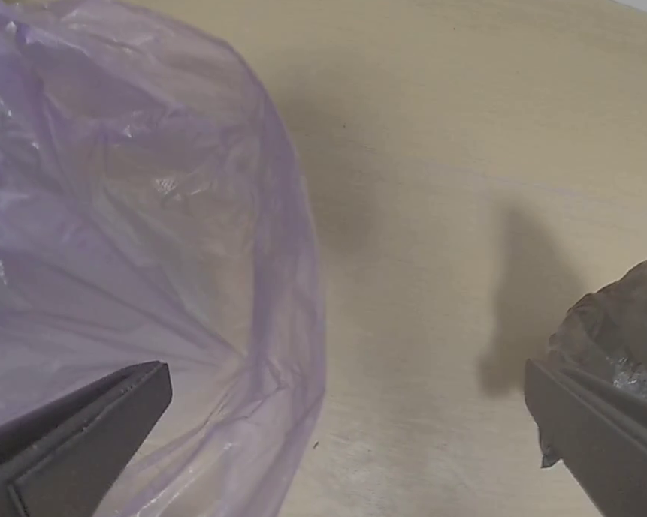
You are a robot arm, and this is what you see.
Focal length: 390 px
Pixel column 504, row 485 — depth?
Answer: 10.4 inches
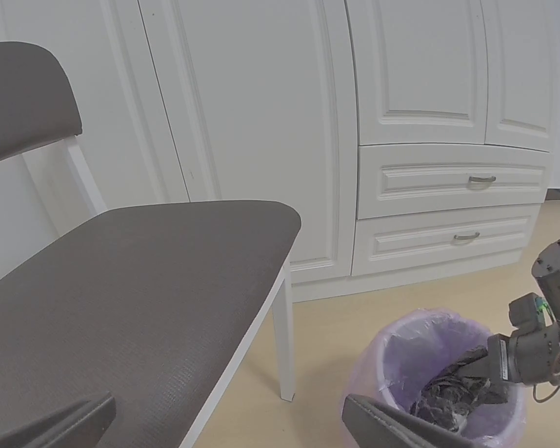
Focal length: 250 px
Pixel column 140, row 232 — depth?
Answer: 10.8 inches
